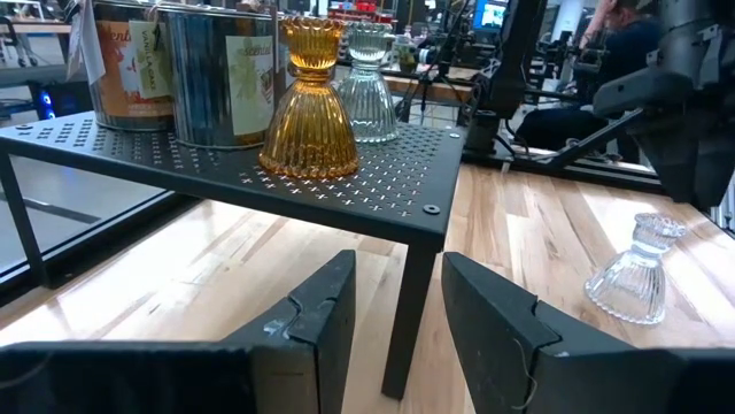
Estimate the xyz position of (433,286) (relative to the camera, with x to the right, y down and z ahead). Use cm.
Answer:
(6.2, 7.4, 36.3)

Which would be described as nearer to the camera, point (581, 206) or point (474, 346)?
point (474, 346)

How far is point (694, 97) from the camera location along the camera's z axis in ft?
1.046

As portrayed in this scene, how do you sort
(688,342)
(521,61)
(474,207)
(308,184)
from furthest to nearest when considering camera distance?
(521,61) > (474,207) > (688,342) > (308,184)

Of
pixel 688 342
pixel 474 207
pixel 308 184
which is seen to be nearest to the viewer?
pixel 308 184

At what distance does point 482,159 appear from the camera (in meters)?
0.706

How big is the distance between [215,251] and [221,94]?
0.632 feet

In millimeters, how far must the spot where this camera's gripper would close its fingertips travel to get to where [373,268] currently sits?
276

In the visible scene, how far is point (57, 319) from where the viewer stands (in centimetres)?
28.8

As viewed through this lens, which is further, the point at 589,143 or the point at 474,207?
the point at 589,143

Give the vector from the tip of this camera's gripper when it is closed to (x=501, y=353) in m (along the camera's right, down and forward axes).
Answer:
(0.016, 0.009, -0.037)

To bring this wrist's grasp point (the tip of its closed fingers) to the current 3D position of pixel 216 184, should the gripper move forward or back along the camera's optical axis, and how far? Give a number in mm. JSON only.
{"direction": "forward", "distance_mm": 106}

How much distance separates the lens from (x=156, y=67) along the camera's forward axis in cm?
27.0

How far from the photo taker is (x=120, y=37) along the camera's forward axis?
0.257 m

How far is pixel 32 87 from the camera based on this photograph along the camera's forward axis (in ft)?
10.470

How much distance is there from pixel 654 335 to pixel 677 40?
0.263 meters

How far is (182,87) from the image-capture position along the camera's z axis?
0.251 m

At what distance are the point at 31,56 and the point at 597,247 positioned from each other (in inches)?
182.57

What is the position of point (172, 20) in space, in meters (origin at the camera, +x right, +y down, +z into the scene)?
(-0.125, -0.120, 0.233)

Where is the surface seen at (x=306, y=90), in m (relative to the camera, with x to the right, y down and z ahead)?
(-0.040, -0.076, 0.233)

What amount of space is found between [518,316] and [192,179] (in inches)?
8.05

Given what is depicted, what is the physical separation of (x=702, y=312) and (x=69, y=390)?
0.492m

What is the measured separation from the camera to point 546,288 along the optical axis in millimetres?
378

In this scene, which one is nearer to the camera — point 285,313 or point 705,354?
point 705,354

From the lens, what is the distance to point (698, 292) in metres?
0.394

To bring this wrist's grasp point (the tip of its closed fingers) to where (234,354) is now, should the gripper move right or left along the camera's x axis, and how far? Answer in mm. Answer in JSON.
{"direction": "left", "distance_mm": 23}

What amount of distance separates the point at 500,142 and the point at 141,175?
2.146 feet
